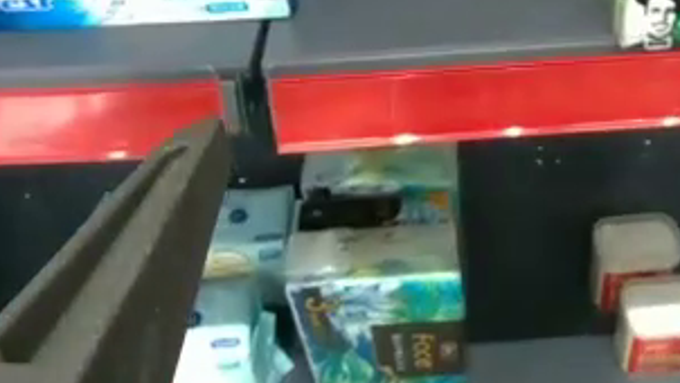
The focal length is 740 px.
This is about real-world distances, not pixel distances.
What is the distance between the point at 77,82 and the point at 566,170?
1.735ft

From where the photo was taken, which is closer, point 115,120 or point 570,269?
point 115,120

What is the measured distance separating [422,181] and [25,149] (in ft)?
1.010

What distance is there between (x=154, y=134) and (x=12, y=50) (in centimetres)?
9.4

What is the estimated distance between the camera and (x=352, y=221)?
591mm

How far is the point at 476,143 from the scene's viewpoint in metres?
0.749

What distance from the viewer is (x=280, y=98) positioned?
390 mm

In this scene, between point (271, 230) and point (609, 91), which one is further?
point (271, 230)

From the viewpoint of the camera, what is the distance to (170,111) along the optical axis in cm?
40.0

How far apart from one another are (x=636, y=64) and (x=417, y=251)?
24.9 cm

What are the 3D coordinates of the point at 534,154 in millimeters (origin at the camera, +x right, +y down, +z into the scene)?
(208, -39, 760)

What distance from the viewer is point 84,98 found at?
0.401 m

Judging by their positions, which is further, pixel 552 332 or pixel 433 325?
pixel 552 332

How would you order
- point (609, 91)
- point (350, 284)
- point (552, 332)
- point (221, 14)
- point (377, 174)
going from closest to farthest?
point (609, 91), point (221, 14), point (350, 284), point (377, 174), point (552, 332)

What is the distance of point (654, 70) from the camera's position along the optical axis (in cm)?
36.2

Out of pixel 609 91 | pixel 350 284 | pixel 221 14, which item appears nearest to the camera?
pixel 609 91

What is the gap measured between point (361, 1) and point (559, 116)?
136 mm

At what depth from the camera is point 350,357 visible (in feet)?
2.033

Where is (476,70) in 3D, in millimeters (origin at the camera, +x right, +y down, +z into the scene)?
(71, -62, 372)

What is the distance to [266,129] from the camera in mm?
405

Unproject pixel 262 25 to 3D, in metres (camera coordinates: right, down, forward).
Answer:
(-0.043, -0.095, 0.431)

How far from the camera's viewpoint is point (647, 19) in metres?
0.351

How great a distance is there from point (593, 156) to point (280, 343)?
0.376 m
